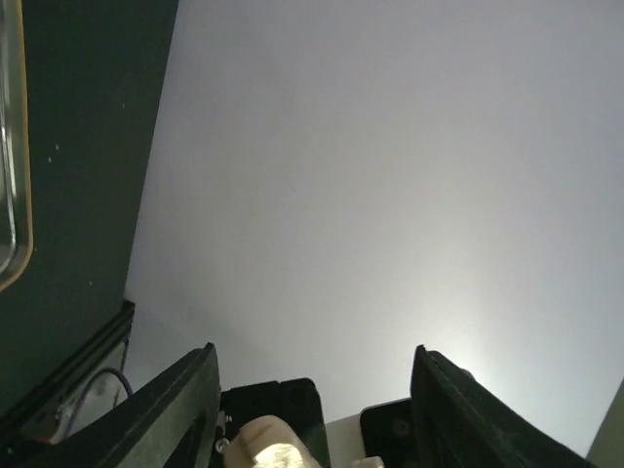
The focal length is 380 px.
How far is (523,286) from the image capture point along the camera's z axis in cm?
67.6

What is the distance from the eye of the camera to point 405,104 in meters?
0.603

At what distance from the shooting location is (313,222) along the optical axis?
638 mm

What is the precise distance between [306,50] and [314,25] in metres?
0.037

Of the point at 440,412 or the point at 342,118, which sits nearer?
the point at 440,412

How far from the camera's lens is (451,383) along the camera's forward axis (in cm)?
7.2

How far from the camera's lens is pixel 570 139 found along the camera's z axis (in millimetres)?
623

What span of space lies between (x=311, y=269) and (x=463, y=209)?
0.906 ft

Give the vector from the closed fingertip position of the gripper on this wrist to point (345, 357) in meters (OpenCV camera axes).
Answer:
(0.059, 0.186, 0.599)

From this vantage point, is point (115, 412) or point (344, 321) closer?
point (115, 412)

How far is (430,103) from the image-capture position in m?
0.604

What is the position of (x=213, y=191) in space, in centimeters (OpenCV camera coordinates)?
(-16.2, -7.4, 61.9)

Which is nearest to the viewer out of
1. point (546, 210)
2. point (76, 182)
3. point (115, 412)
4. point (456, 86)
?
point (115, 412)

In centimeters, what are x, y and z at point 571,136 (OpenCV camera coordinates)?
(42.6, -16.6, 62.2)

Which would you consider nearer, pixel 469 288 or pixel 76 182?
pixel 76 182

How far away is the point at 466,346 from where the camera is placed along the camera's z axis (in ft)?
2.290

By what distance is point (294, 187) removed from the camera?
62.4cm

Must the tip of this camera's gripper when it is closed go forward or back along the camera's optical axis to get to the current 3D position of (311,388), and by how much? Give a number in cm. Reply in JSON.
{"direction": "forward", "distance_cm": 10.4}

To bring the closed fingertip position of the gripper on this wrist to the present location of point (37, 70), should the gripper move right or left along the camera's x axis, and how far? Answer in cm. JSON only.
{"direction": "left", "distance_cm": 21.0}

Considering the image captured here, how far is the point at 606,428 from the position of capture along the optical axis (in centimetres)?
74.5

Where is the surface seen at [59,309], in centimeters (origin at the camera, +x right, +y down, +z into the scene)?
(-27.8, 8.0, 41.5)

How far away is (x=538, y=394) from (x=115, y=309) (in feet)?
2.543

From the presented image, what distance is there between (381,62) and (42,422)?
2.145 feet

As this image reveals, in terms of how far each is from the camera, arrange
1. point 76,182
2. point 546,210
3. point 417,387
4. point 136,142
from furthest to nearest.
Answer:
point 546,210
point 136,142
point 76,182
point 417,387

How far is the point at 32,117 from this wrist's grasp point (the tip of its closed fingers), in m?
0.323

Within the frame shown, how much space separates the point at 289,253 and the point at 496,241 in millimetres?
358

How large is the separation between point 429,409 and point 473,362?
27.84 inches
